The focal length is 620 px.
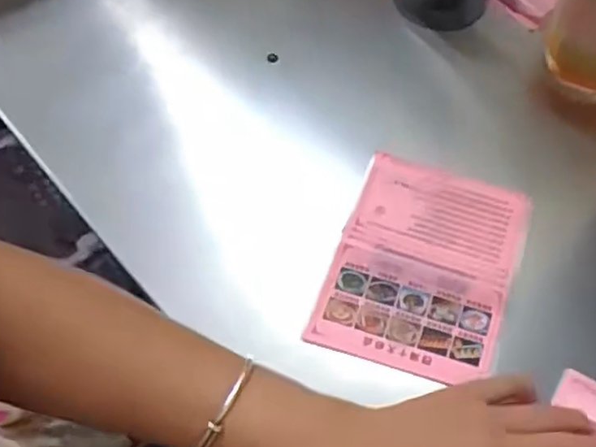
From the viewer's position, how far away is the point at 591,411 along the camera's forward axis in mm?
345

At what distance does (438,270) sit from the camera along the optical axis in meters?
0.41

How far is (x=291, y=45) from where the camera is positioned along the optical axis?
0.85 m

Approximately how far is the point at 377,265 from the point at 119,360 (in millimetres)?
165

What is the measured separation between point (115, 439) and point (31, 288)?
0.466 ft

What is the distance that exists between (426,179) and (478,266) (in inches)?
3.05

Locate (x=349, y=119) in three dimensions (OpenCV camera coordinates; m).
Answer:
(0.084, -0.152, 0.934)

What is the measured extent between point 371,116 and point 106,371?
0.65 meters

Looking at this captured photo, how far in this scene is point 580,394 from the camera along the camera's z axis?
355 mm

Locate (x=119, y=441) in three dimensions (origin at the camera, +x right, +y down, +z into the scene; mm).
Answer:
(-113, 145, 430)

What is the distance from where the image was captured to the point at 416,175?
446 millimetres

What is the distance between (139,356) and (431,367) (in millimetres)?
169

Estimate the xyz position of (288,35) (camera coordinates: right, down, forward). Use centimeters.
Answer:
(-0.3, -23.8, 82.8)

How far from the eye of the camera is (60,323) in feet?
1.11

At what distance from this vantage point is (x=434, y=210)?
43.2 centimetres

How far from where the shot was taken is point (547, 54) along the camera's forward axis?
0.49 metres

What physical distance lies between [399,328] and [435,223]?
85 mm

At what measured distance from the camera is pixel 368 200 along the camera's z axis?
44.2cm
